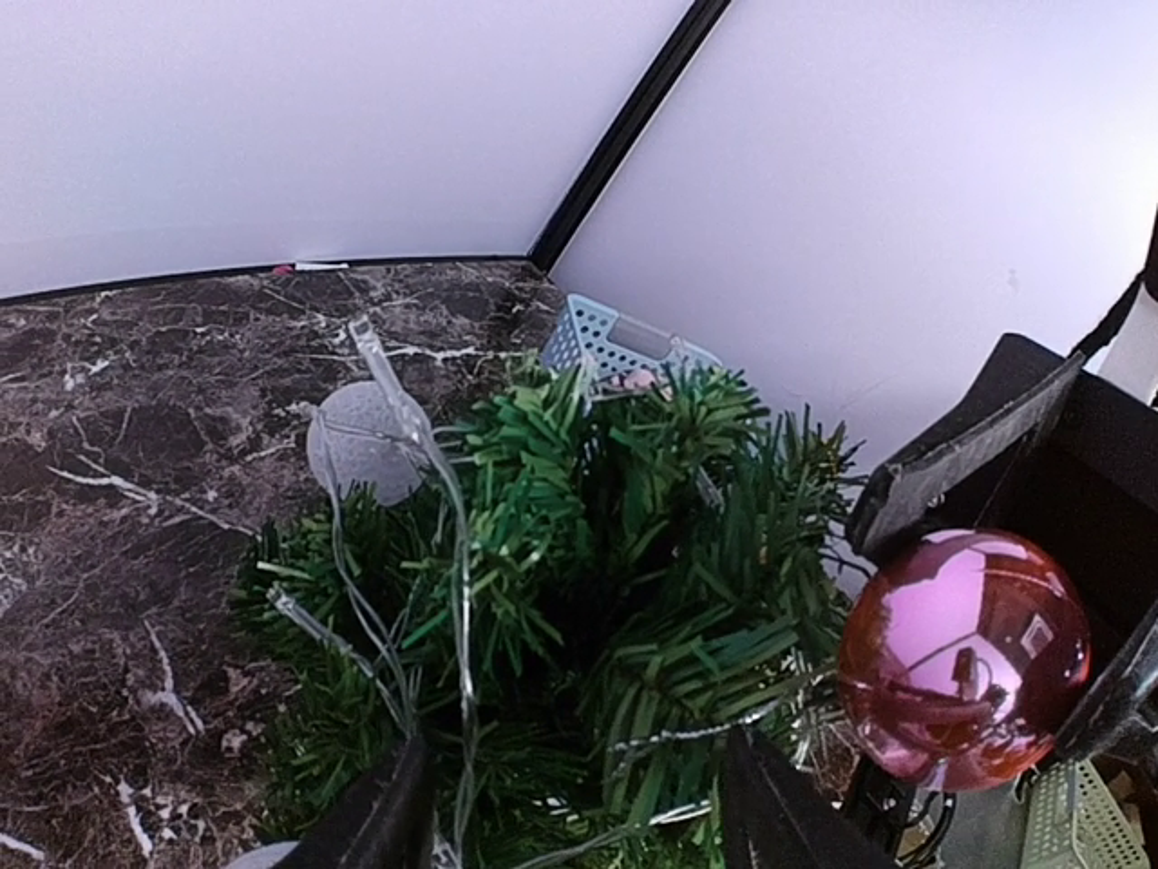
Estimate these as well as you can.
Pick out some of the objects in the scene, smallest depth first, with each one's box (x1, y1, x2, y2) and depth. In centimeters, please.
- green artificial christmas tree: [235, 362, 852, 869], 14.4 cm
- light blue plastic basket: [541, 295, 722, 380], 67.2 cm

